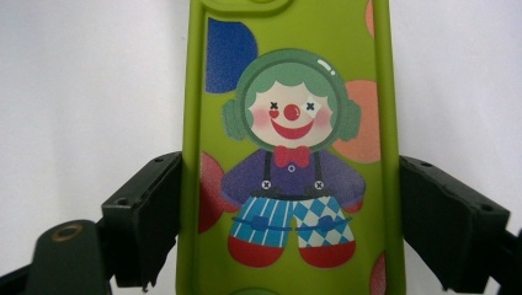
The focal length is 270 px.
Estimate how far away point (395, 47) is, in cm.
15.4
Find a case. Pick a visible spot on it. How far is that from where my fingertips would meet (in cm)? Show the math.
Where the fingertips would meet: pixel (282, 167), depth ≈ 11.2 cm
Case: pixel (292, 153), depth ≈ 8.1 cm
Ahead = object depth - fingertip depth = 8.1 - 11.2 = -3.1 cm
Right of the fingertips ≈ 0.1 cm
Down from the fingertips ≈ -0.7 cm
Straight-line distance = √(ahead² + right² + down²) = √((-3.1)² + 0.1² + (-0.7)²) = 3.2 cm
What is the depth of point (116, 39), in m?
0.153
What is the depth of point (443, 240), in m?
0.064
